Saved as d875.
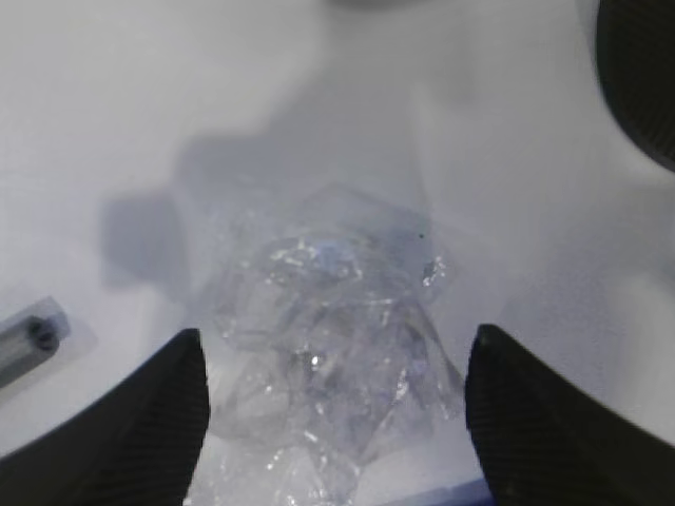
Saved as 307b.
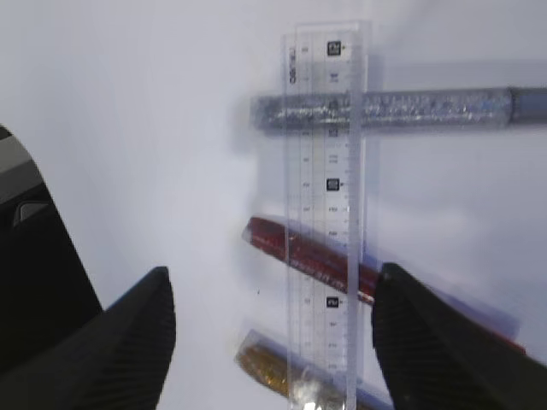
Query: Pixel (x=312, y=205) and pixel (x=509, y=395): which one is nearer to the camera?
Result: Looks like pixel (x=509, y=395).
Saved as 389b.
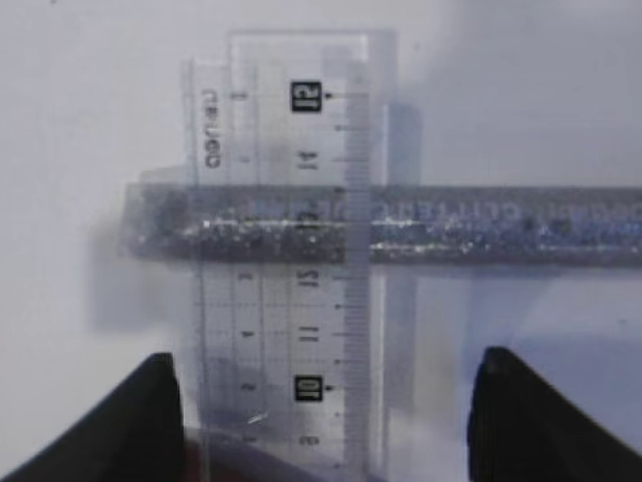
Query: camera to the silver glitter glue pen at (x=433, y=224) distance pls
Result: Depth: 11.1 centimetres.
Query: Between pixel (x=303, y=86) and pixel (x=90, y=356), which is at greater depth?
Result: Pixel (x=90, y=356), it's more distant.
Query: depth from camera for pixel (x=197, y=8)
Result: The camera is 11.7 centimetres from pixel (x=197, y=8).
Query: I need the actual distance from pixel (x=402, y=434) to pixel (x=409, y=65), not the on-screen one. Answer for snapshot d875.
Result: It comes to 10.2 centimetres.
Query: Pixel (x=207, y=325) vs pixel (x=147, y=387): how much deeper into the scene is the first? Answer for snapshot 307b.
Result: 10.9 centimetres behind.
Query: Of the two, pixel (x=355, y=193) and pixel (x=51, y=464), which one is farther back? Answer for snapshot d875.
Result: Probably pixel (x=355, y=193).
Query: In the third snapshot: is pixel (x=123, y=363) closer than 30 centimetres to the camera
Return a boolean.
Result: True
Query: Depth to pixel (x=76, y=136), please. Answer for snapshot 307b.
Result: Looks like 19.5 centimetres.
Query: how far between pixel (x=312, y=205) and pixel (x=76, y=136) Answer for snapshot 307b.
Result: Somewhere around 11.3 centimetres.
